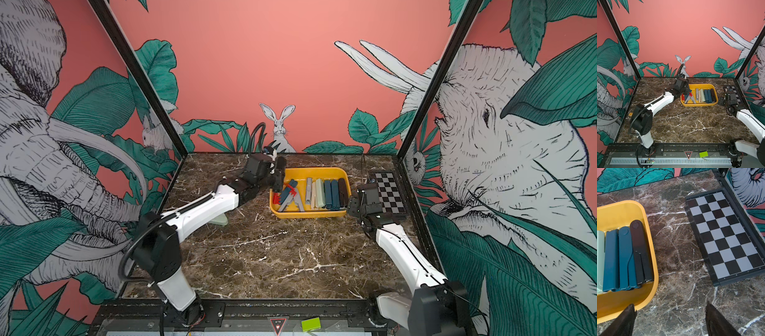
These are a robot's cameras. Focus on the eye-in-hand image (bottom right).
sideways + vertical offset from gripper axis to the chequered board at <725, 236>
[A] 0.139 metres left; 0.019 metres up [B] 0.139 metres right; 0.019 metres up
[B] 0.139 metres right; 0.019 metres up
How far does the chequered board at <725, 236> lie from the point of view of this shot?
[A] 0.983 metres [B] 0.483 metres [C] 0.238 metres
[C] 0.238 metres
